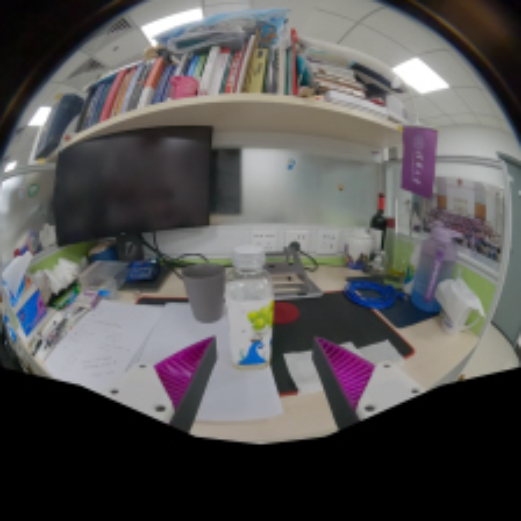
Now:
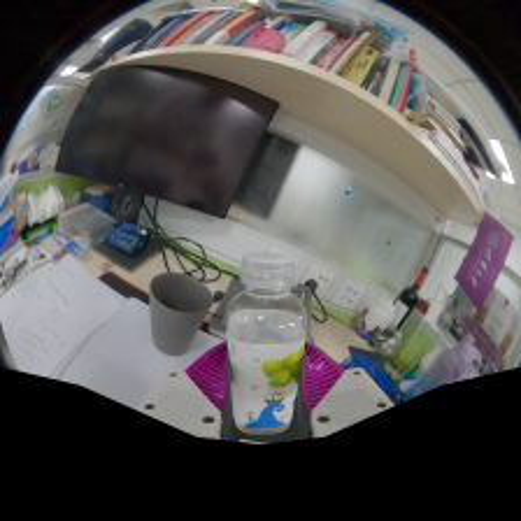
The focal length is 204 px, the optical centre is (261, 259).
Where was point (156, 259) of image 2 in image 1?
[172, 276]
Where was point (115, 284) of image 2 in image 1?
[150, 301]
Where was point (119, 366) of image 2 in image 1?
[178, 343]
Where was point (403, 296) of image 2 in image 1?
[373, 223]
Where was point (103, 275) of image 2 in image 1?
[138, 300]
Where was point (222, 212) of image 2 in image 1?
[205, 221]
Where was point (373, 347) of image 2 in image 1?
[368, 273]
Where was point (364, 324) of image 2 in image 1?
[350, 257]
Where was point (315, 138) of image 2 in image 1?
[249, 139]
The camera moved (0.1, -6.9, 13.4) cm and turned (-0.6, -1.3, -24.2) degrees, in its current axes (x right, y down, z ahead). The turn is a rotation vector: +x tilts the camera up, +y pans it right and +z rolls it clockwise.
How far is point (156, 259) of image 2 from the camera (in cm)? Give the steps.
Same point in image 1: (172, 276)
Lens distortion: too large to triangulate
Depth by eye ~ 47.8 cm
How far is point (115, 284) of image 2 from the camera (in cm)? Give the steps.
Same point in image 1: (150, 301)
Lens distortion: too large to triangulate
Depth by eye ~ 31.9 cm
